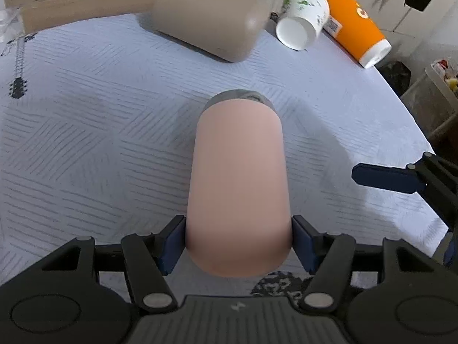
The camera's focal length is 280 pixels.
Input: If you pan a magnifier downward starting at the photo's top edge, which of the taupe cup at pixel x=207, y=19 or the pink cup at pixel x=238, y=183 does it pass over first?
Output: the taupe cup
Input: A rope from the camera is just long enough to reach the pink cup at pixel x=238, y=183. Would it reach the taupe cup at pixel x=207, y=19 too?
Output: no
Input: If both were the same real size, which would look bigger in the photo: the taupe cup at pixel x=207, y=19 or the pink cup at pixel x=238, y=183?
Output: the pink cup
